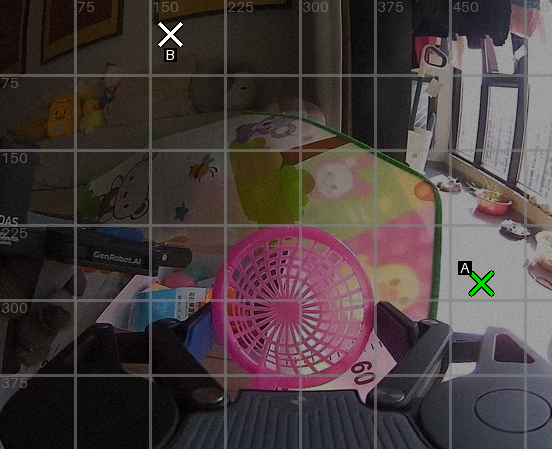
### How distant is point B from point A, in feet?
6.7

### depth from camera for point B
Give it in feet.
4.1

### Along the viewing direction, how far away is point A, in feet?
4.2

